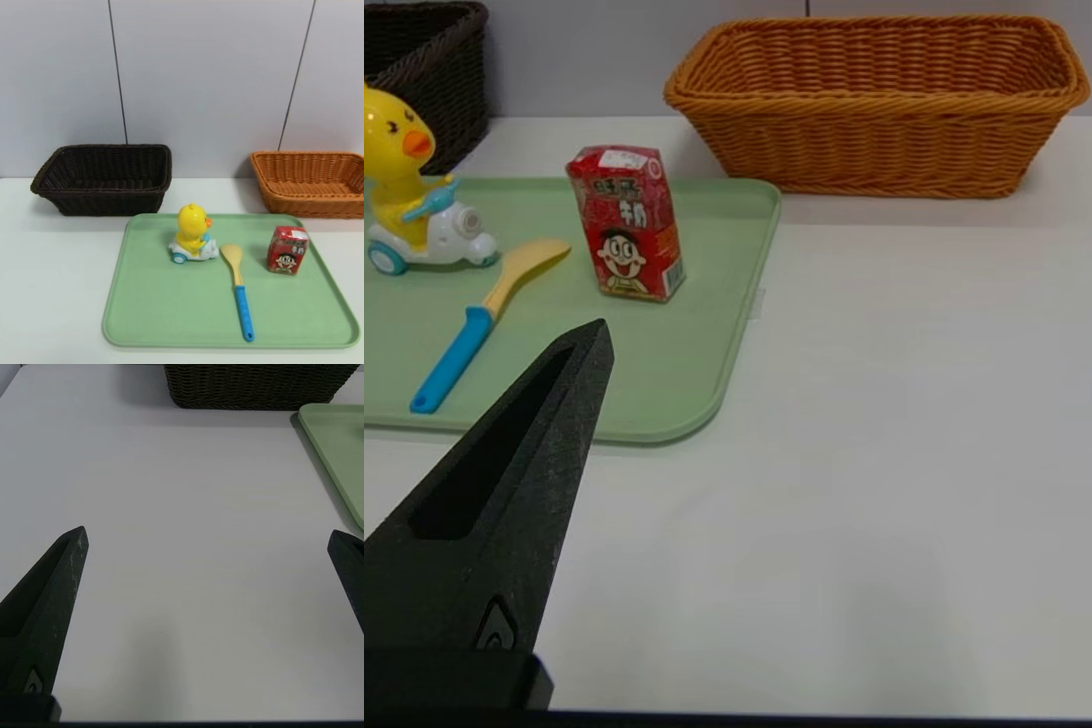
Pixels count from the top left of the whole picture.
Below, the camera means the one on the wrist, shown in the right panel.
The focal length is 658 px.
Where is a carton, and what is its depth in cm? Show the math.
Pixel: (624, 223)
Opposite edges: (608, 146), (651, 300)
Size in the image = √((651 - 608)² + (300 - 146)²) = 160 px
Physical size ≈ 9.3 cm
Distance = focal length · physical size / size in the image = 658 · 9.3 / 160 = 38.2 cm
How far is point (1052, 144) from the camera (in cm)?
55.8
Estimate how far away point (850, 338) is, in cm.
38.4
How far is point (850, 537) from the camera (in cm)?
28.5
